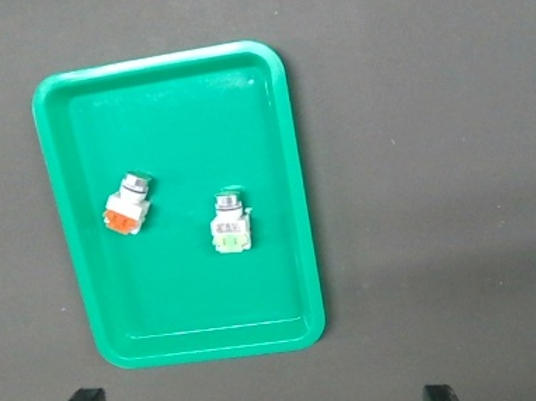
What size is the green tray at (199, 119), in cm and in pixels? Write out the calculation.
True span ~ 33.0 cm
Opposite edges: (153, 57), (203, 359)
Span in pixels = sqrt((203 - 153)**2 + (359 - 57)**2) = 306 px
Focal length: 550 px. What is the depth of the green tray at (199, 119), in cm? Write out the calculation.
Distance = focal length * true span / span in pixels = 550 * 33.0 / 306 = 59.3 cm
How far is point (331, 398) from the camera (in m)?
0.65
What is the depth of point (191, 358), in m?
0.62
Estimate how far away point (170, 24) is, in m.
0.55
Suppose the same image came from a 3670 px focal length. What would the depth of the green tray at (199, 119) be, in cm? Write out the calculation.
Distance = focal length * true span / span in pixels = 3670 * 33.0 / 306 = 395.8 cm
